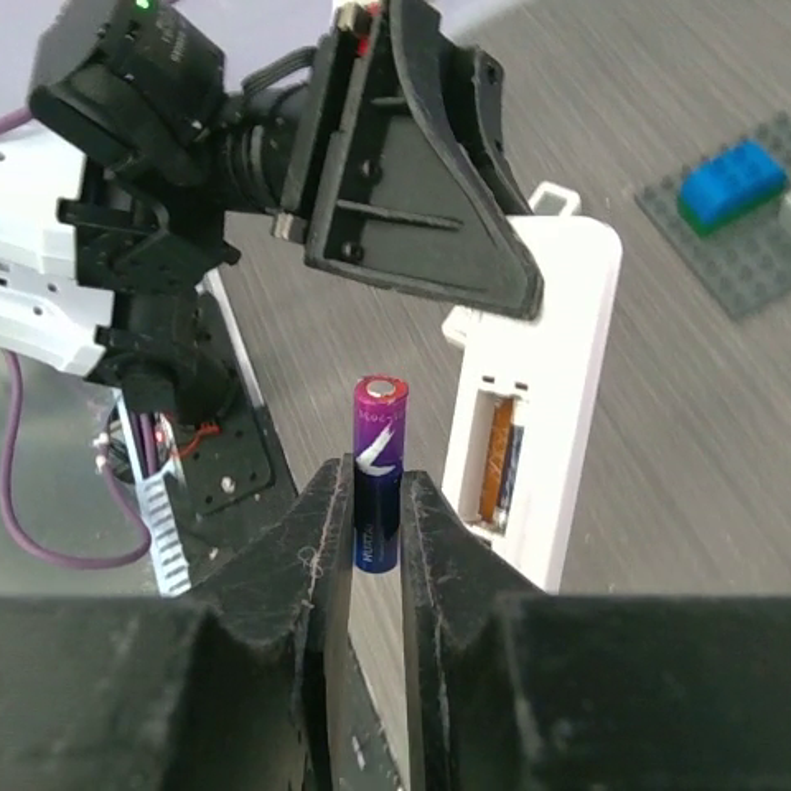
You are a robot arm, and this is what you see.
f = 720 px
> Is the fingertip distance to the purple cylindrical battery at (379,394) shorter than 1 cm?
no
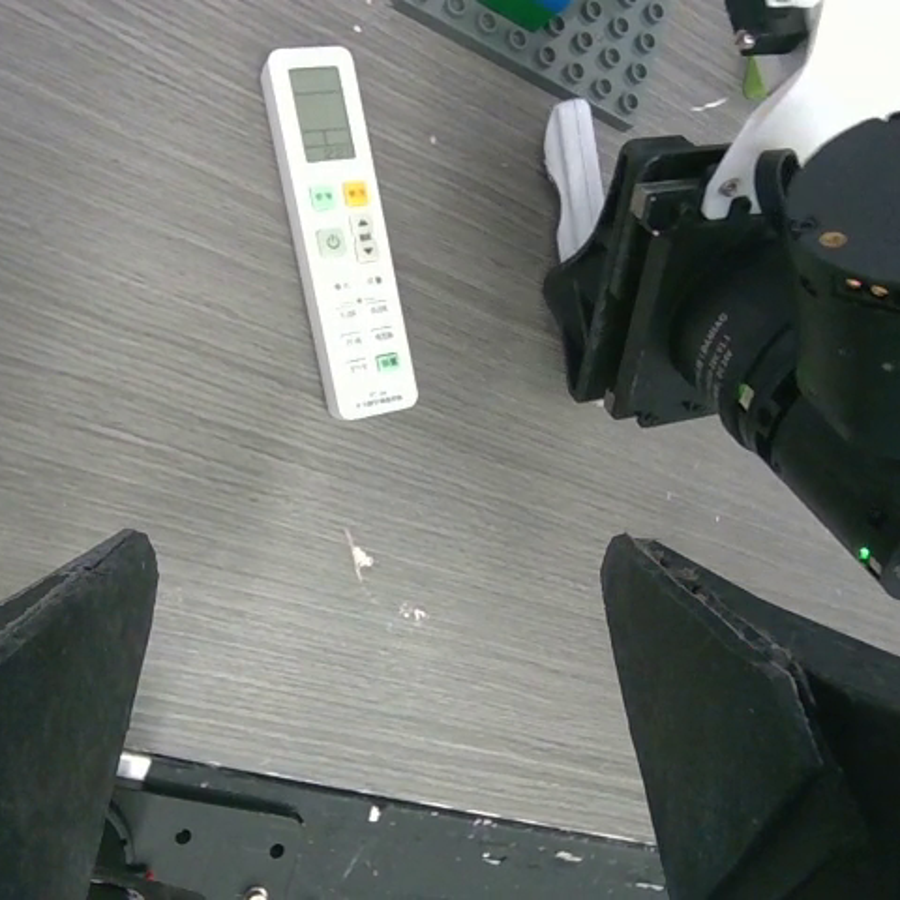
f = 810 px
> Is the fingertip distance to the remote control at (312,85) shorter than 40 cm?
yes
